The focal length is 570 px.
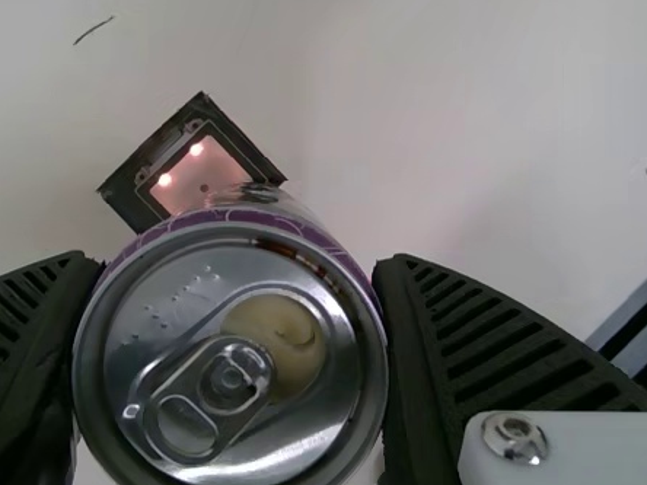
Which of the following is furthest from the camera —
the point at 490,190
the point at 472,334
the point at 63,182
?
the point at 490,190

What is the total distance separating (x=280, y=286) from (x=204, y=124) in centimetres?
18.3

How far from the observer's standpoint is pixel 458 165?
282mm

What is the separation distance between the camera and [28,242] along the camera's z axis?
263 millimetres

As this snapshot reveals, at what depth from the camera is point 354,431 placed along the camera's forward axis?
0.11m

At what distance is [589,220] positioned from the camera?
0.29 m

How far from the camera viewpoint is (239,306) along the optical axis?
10.3cm

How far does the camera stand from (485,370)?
8.8 centimetres

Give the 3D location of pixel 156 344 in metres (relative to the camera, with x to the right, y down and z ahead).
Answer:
(-0.030, 0.018, 0.101)

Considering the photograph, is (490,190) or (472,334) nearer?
(472,334)

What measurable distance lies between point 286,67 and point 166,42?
2.29 inches

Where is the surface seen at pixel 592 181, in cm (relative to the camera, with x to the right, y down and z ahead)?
(13.3, -3.1, 29.0)

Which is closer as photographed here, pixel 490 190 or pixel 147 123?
pixel 147 123

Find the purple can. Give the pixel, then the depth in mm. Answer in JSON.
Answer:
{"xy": [233, 357], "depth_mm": 100}

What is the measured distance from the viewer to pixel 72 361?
0.10m

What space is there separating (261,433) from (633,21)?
28.3 cm

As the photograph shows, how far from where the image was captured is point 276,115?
0.888 feet

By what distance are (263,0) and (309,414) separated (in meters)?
0.22
